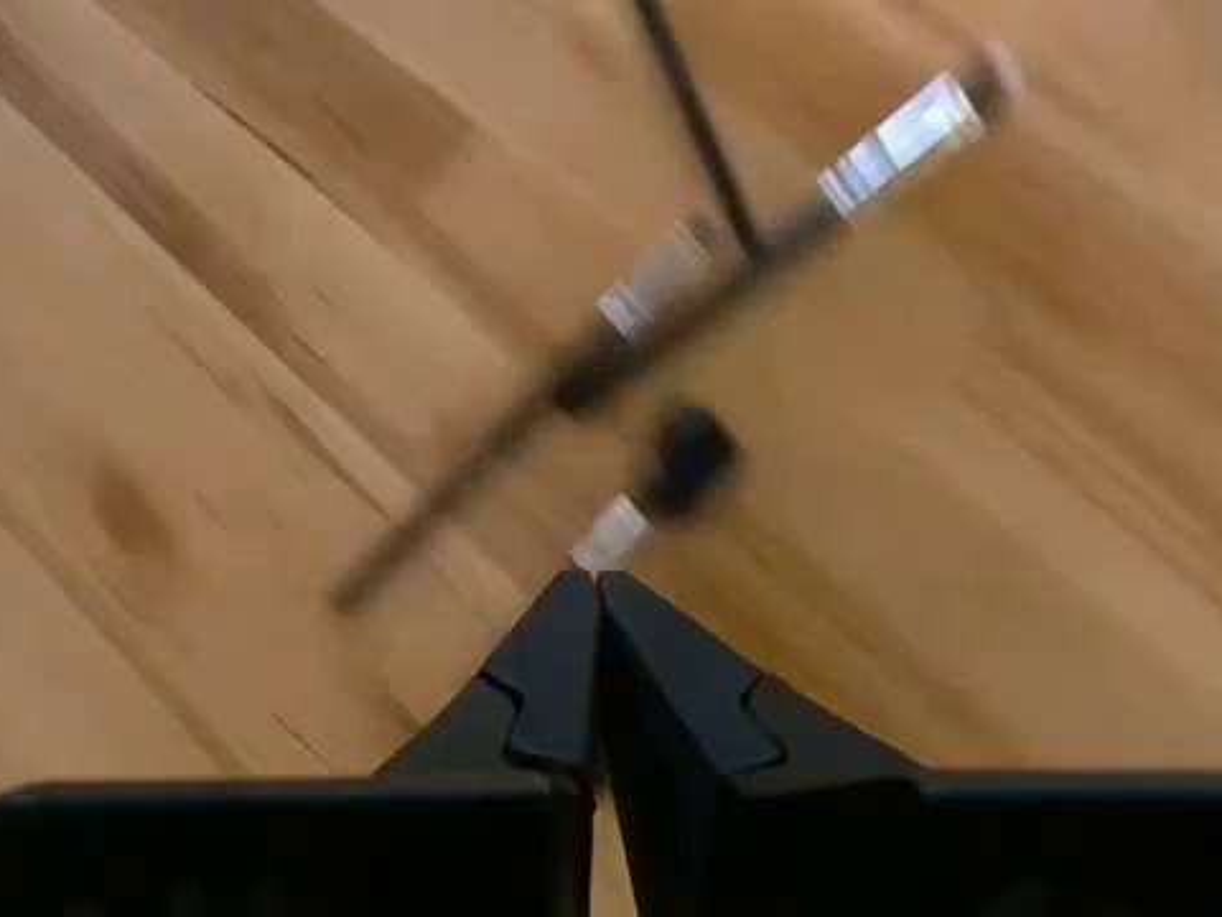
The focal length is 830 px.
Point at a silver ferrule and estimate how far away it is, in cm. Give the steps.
Pixel: (933, 126)
Edge pixels: (822, 190), (967, 101)
Span in pixels = √((967 - 822)² + (190 - 101)²) = 170 px
True span ≈ 4.0 cm
Distance = focal length · true span / span in pixels = 830 · 4.0 / 170 = 19.5 cm
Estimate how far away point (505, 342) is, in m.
0.219
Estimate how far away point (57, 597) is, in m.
0.241
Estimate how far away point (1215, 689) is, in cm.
17.2
